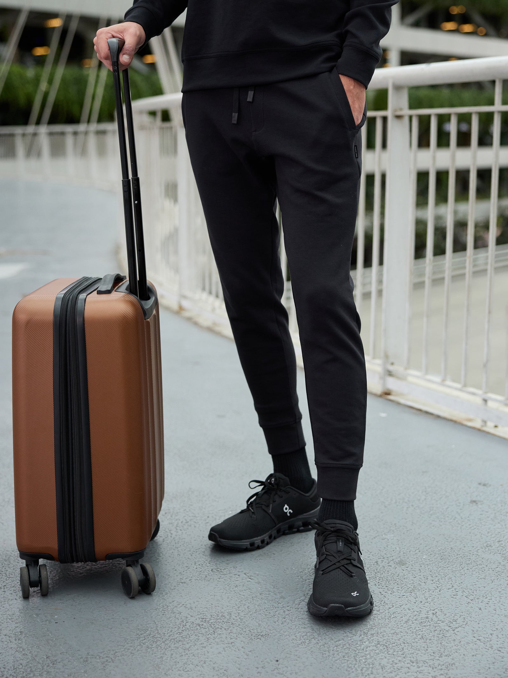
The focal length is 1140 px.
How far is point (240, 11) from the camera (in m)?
2.280
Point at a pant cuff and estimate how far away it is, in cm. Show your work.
Pixel: (337, 482)
Edges: (317, 478), (356, 486)
Size in the image = √((356 - 317)² + (486 - 478)²) = 40 px
Real size ≈ 7.8 cm
Distance from the camera = focal length · real size / size in the image = 1140 · 7.8 / 40 = 222.3 cm
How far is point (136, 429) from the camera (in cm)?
225.5
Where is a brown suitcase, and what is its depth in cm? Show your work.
Pixel: (89, 409)
Edges: (44, 592), (118, 43)
Size in the image = √((118 - 44)² + (592 - 43)²) = 554 px
Real size ≈ 109.5 cm
Distance from the camera = focal length · real size / size in the image = 1140 · 109.5 / 554 = 225.3 cm
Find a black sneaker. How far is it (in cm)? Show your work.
Pixel: (267, 515)
Edges: (210, 541), (315, 491)
Size in the image = √((315 - 210)² + (541 - 491)²) = 116 px
Real size ≈ 25.8 cm
Distance from the camera = focal length · real size / size in the image = 1140 · 25.8 / 116 = 253.6 cm
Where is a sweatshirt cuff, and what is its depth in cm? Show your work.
Pixel: (357, 64)
Edges: (341, 54), (372, 74)
Size in the image = √((372 - 341)² + (74 - 54)²) = 37 px
Real size ≈ 7.2 cm
Distance from the camera = focal length · real size / size in the image = 1140 · 7.2 / 37 = 221.8 cm
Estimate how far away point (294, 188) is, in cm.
226.8
